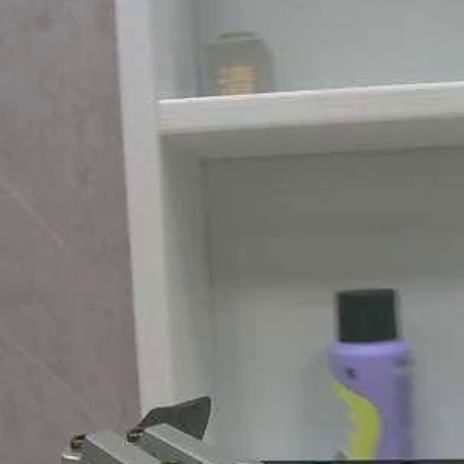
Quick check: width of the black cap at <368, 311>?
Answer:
32 mm.
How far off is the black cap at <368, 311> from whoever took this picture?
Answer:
326 mm.
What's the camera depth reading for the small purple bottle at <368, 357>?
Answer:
321 mm.
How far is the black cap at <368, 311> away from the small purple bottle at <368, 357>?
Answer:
25 mm.
